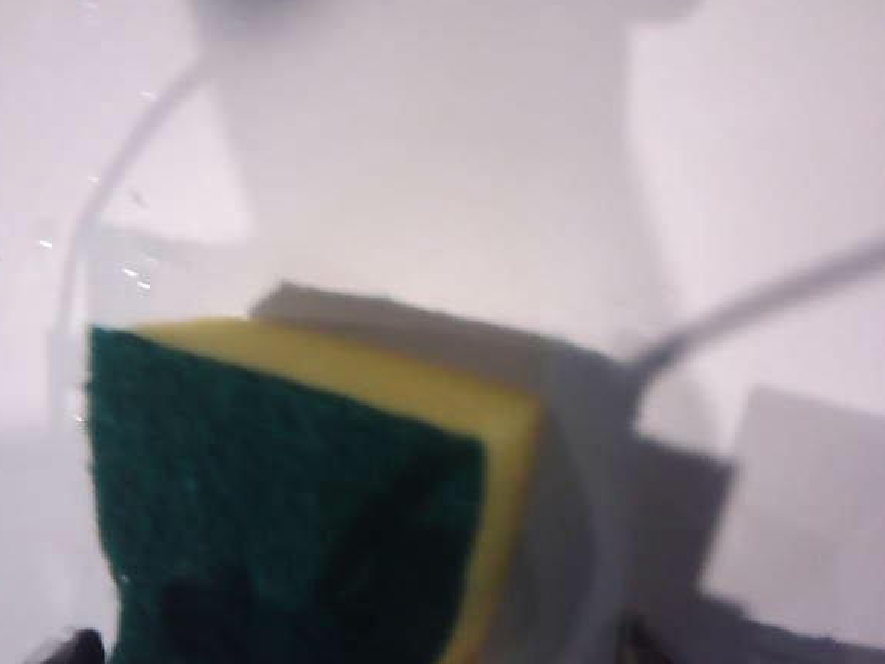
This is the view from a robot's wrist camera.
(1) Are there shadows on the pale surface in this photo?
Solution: Yes, there are several grey shadows on it.
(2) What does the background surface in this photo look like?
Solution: It is a plain white or pale surface.
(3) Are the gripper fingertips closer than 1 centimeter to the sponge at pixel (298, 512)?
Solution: No
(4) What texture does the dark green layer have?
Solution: Rough and fibrous
